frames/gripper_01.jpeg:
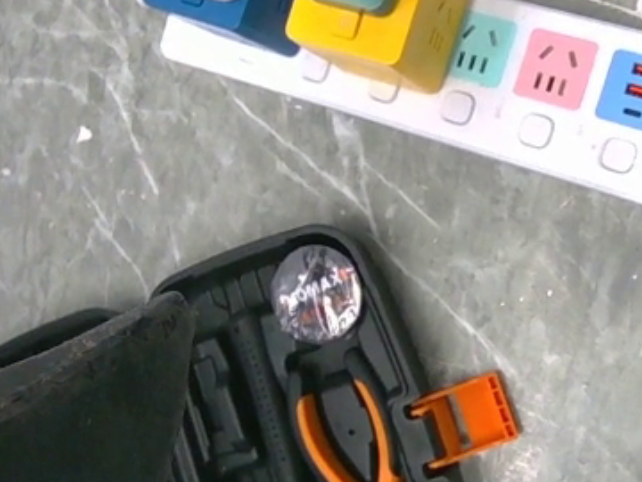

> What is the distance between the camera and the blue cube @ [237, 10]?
0.371 m
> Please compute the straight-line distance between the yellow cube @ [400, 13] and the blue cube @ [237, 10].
0.083 m
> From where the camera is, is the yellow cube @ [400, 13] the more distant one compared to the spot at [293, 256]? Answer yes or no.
No
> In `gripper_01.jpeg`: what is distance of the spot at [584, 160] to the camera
0.352 m
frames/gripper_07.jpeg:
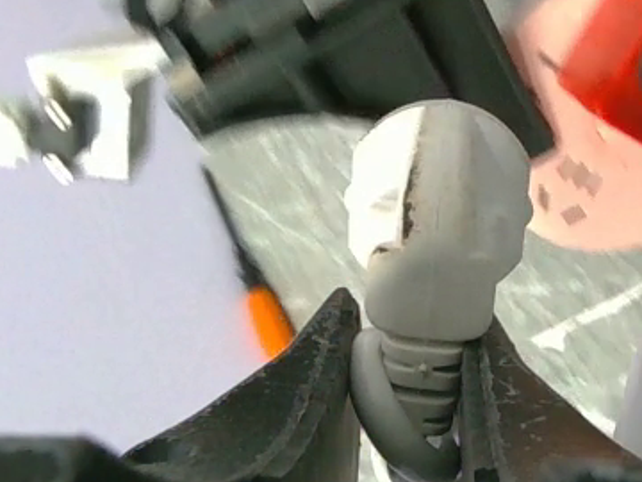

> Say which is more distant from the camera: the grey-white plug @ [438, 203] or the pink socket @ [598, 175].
The pink socket
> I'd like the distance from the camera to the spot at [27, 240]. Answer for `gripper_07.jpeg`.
0.618 m
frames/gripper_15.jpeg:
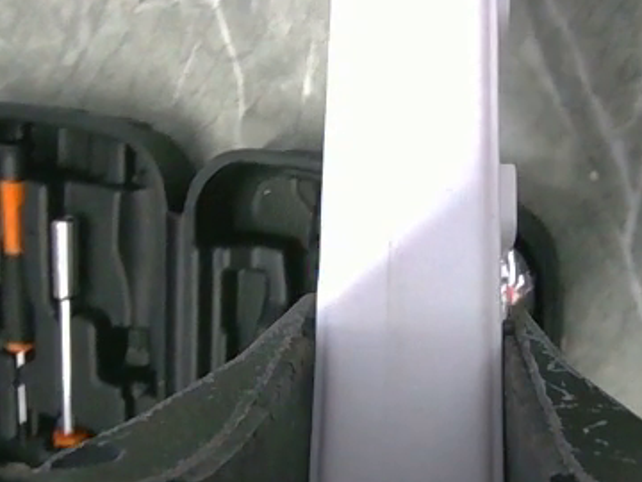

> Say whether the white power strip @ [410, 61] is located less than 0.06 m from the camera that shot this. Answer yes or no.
No
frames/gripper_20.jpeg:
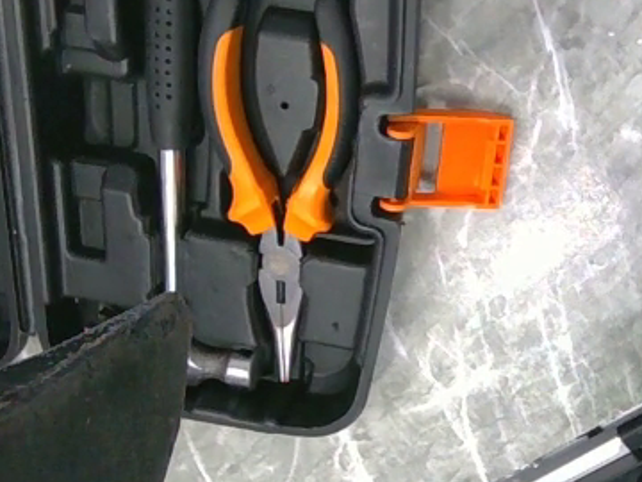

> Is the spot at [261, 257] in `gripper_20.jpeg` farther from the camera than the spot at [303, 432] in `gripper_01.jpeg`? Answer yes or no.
No
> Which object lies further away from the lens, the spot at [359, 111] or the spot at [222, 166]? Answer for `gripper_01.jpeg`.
The spot at [222, 166]
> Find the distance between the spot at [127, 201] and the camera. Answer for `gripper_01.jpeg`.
0.512 m
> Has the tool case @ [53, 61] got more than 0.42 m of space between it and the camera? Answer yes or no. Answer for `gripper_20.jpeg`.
No
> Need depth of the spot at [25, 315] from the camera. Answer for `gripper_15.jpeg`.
0.363 m
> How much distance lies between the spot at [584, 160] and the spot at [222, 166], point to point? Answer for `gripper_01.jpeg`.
0.223 m
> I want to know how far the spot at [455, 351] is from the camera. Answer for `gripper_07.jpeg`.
0.116 m
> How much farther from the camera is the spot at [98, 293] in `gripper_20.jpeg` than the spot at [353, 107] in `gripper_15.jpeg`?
0.210 m
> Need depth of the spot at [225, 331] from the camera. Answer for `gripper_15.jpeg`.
0.310 m
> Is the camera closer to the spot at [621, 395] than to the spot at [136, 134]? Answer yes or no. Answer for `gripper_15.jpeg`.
Yes
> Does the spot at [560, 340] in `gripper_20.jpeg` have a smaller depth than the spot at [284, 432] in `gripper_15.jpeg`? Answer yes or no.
No
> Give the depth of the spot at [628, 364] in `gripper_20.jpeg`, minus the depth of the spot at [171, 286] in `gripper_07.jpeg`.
-0.332 m
